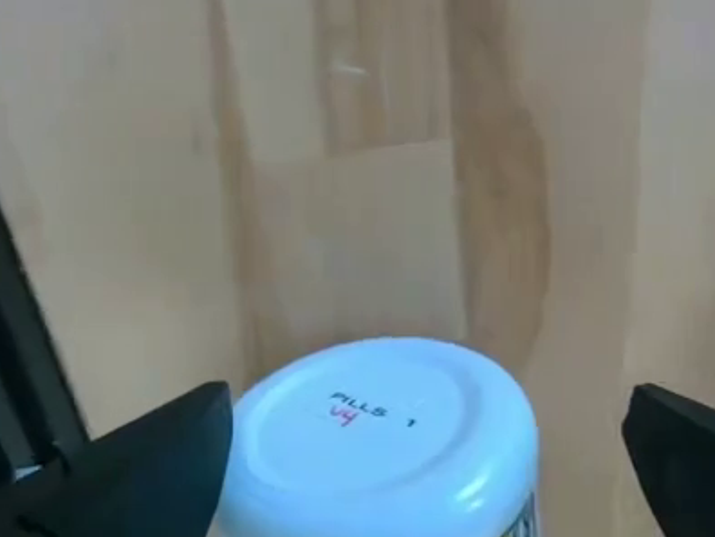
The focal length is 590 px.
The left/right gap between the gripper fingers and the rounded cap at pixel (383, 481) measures one centimetre left.
